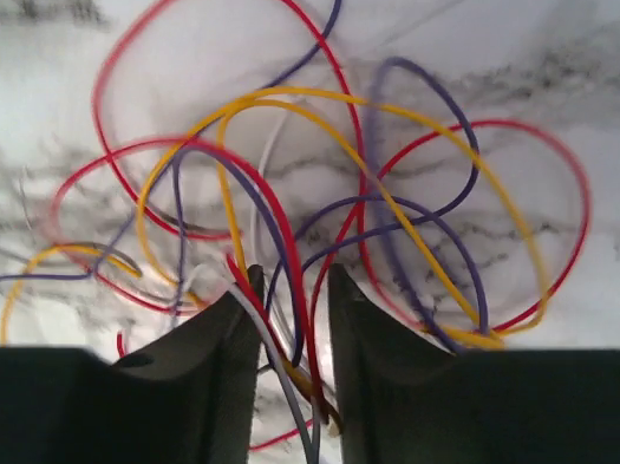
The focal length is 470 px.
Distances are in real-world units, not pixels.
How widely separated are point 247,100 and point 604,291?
0.418 feet

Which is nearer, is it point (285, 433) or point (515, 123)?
point (515, 123)

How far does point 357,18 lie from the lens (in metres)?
0.129

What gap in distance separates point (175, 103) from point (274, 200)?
0.043 metres

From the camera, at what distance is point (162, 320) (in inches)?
6.72

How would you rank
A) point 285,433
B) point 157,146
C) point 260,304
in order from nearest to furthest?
point 260,304 → point 157,146 → point 285,433

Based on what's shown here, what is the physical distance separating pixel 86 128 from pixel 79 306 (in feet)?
0.222

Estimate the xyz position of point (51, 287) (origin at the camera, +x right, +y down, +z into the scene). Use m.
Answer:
(-0.097, 0.021, 0.171)

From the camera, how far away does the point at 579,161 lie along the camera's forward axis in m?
0.135

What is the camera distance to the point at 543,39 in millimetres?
126

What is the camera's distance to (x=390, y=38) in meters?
0.130

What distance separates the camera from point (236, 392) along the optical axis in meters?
0.088

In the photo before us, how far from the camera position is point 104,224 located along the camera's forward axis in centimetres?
16.0

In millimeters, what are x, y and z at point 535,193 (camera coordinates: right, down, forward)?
(68, -12, 140)

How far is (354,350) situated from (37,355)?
57 mm

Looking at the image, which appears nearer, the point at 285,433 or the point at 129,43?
the point at 129,43

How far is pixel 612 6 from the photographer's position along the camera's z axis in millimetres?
121

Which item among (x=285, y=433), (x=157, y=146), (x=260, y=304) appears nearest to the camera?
(x=260, y=304)

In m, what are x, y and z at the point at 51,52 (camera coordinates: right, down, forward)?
(-0.081, -0.056, 0.142)

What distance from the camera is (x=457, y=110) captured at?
0.135 m

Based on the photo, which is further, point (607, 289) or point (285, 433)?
point (285, 433)

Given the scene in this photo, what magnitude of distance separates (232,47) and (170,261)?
0.075 meters

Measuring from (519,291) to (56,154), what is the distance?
0.524ft
